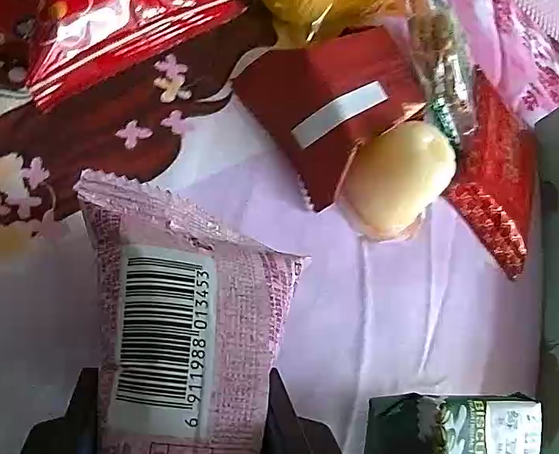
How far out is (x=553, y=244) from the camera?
23.9cm

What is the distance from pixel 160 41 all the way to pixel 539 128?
0.261 meters

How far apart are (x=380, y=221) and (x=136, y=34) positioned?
110mm

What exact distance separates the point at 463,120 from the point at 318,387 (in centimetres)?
14.2

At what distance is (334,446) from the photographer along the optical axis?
0.089 meters

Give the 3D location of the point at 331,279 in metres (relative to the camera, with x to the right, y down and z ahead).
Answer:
(0.019, 0.018, 0.168)

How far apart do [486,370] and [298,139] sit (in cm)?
13.0

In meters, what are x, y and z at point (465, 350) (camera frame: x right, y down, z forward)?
(0.082, 0.050, 0.192)

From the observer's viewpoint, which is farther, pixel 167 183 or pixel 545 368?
pixel 545 368

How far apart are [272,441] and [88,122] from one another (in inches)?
4.38

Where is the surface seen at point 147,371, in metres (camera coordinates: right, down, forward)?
(-0.025, 0.029, 0.089)

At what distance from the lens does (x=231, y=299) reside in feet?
0.333

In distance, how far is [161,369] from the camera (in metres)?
0.090

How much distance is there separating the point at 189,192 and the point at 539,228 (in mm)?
207

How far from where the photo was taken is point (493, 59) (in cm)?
28.9

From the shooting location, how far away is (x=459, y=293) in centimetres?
19.9

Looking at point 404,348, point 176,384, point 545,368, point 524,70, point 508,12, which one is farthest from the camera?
point 508,12

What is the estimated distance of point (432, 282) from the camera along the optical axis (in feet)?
0.629

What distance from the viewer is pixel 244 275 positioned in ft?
0.350

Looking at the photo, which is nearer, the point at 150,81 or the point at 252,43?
the point at 150,81

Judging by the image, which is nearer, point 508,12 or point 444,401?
point 444,401

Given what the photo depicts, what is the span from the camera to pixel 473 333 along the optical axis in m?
0.197

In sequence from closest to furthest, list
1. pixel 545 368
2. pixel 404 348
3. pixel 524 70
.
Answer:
1. pixel 404 348
2. pixel 545 368
3. pixel 524 70
